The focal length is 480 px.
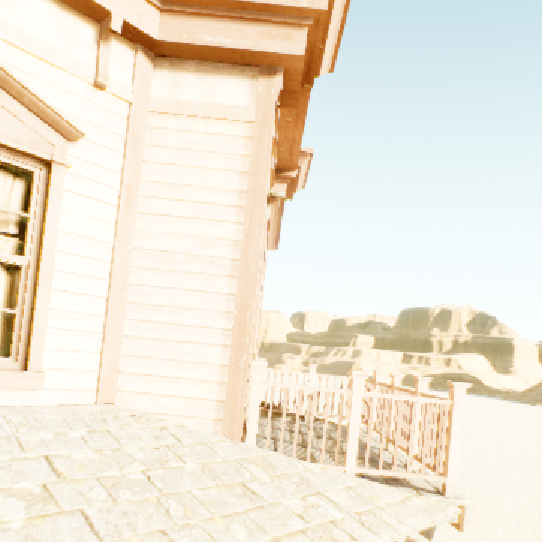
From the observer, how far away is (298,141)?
7.18 m

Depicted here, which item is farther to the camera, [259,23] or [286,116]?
[286,116]

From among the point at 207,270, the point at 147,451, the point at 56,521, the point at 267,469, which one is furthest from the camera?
the point at 207,270

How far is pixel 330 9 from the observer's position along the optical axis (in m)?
4.67

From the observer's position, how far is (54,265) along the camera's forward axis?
392 cm

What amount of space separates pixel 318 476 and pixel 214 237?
231 centimetres

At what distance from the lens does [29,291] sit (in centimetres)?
381

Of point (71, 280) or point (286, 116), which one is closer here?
point (71, 280)

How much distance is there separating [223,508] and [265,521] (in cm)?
29

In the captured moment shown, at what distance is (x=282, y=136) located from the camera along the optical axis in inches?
279

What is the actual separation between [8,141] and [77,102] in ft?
2.36

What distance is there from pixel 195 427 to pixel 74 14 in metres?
3.59

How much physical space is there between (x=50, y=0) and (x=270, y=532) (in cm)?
432

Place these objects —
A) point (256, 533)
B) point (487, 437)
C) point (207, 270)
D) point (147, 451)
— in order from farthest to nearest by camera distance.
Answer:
point (487, 437) → point (207, 270) → point (147, 451) → point (256, 533)

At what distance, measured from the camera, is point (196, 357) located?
4.26m

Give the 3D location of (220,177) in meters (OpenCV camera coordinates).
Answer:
(-0.46, -0.82, 4.56)

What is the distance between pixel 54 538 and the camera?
2246mm

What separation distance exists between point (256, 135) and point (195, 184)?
72cm

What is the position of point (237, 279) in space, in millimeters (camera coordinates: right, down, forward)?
(-311, 103, 4391)

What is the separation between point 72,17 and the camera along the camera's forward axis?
422 cm

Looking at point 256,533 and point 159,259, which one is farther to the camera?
point 159,259

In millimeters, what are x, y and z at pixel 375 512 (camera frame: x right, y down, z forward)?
(803, 1879, 3484)

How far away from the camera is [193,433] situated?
4023 mm
